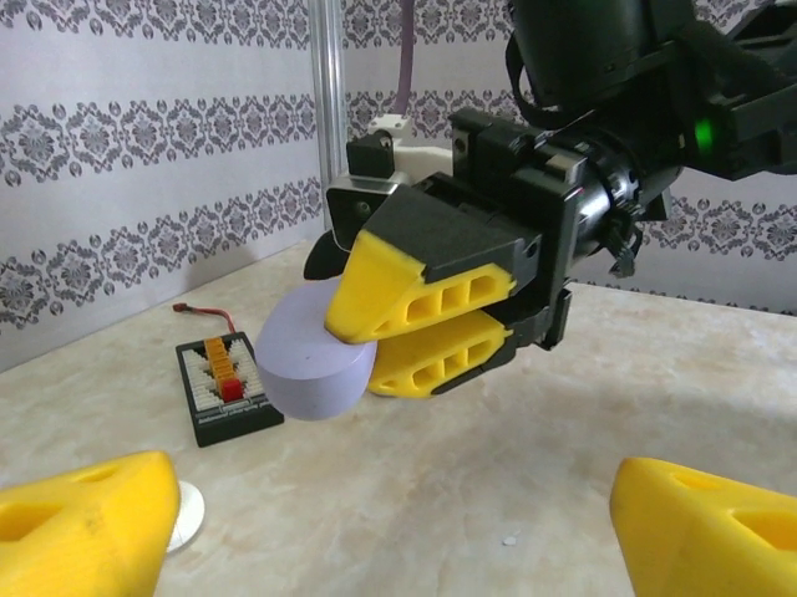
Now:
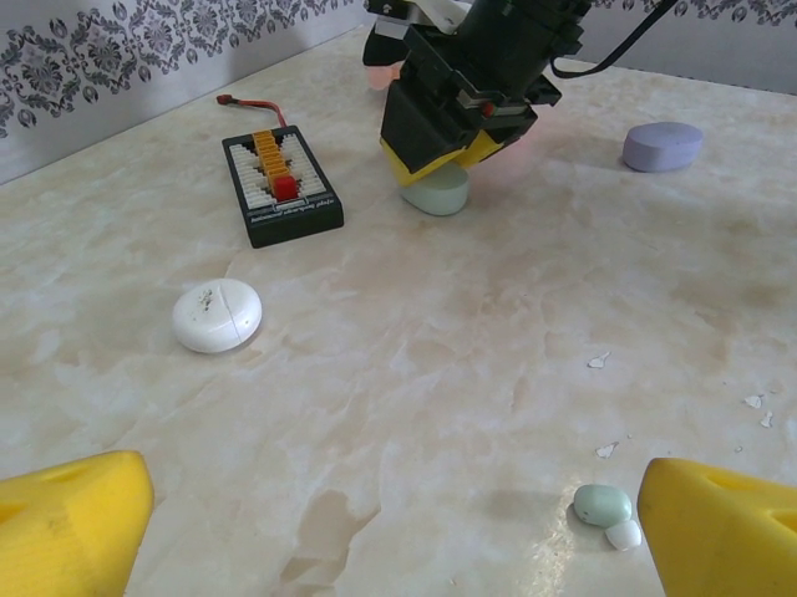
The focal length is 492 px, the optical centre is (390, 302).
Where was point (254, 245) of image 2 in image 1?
[200, 444]
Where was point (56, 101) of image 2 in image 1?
[23, 315]
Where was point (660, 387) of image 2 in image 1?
[565, 559]
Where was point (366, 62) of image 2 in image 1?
[307, 276]
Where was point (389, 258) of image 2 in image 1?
[324, 451]
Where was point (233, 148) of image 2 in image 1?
[185, 353]
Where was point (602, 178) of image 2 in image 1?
[507, 369]
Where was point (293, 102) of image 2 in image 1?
[242, 309]
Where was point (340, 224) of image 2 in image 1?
[281, 421]
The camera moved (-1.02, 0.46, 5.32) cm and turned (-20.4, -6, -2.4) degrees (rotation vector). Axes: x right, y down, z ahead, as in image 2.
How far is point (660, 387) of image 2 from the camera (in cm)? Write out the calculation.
Same point in image 1: (565, 559)
Lens distortion: small
Corrected for the turn = (565, 559) rotated by (20.4, 6, 2.4) degrees = (595, 377)
Parallax in x = 595 − 660 = -65 px
Pixels from centre = 595 − 390 = 205 px
Depth = (focal length × move right − pixels from centre × move ahead) ÷ parallax = (492 × (-1.02) − 205 × 5.32) ÷ (-65) = (-501.84 − 1090.6) ÷ (-65) = -1592.44 ÷ (-65) = 24.5 cm
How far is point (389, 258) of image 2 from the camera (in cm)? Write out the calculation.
Same point in image 1: (324, 451)
Lens distortion: small
Corrected for the turn = (324, 451) rotated by (20.4, 6, 2.4) degrees = (376, 269)
Parallax in x = 376 − 389 = -13 px
Pixels from centre = 376 − 390 = -14 px
Depth = (focal length × move right − pixels from centre × move ahead) ÷ parallax = (492 × (-1.02) − (-14) × 5.32) ÷ (-13) = (-501.84 − (-74.48)) ÷ (-13) = -427.36 ÷ (-13) = 32.9 cm
